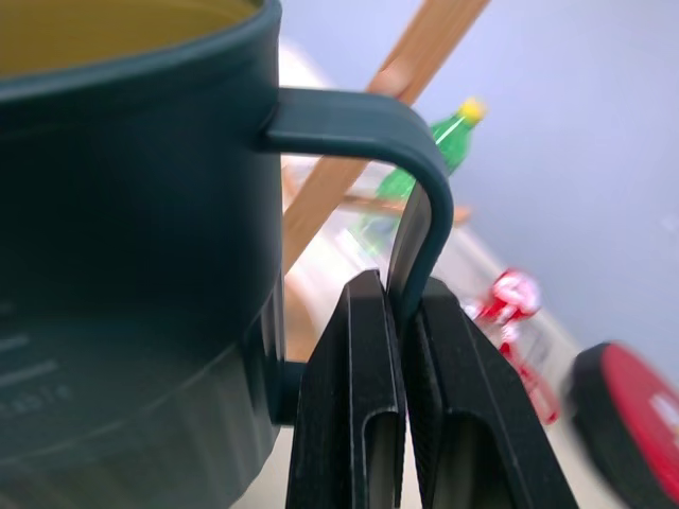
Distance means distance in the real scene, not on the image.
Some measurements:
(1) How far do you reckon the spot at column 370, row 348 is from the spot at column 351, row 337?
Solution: 0.004 m
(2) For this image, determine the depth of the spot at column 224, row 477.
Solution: 0.100 m
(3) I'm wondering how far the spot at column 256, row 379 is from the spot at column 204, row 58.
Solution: 0.064 m
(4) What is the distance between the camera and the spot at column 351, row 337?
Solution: 0.067 m
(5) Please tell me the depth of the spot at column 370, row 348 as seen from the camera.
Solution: 0.066 m
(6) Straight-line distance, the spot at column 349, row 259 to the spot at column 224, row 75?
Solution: 0.379 m
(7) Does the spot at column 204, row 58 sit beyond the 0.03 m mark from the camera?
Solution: yes
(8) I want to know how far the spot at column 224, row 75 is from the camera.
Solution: 0.053 m
